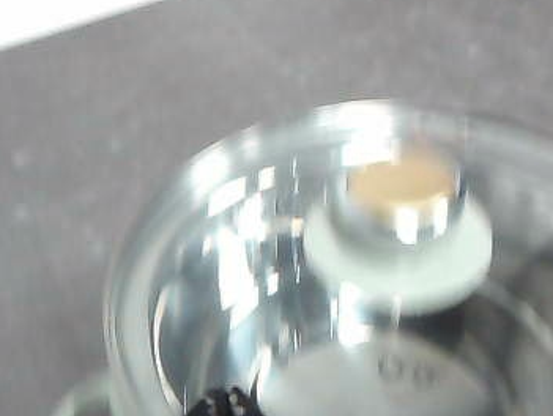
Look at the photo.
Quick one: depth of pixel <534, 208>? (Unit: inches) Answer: Approximately 14.2 in.
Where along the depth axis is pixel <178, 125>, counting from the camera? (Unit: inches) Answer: I'd estimate 24.8 in.
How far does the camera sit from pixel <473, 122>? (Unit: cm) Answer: 37.0 cm, roughly.
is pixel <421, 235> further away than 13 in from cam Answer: No
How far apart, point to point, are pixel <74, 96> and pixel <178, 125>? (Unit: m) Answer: 0.120 m
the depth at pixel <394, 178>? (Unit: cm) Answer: It's 27.1 cm away.
